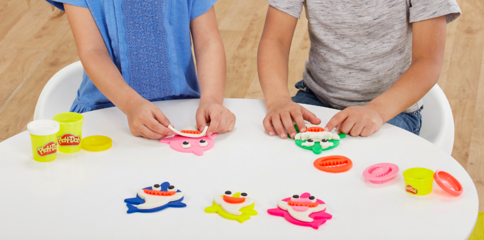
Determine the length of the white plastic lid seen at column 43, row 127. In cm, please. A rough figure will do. 6
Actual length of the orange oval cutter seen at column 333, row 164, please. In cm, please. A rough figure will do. 8
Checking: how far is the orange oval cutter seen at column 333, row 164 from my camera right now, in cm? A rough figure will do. 133
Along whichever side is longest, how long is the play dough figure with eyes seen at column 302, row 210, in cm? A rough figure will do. 11
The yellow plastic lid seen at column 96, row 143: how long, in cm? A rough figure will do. 6
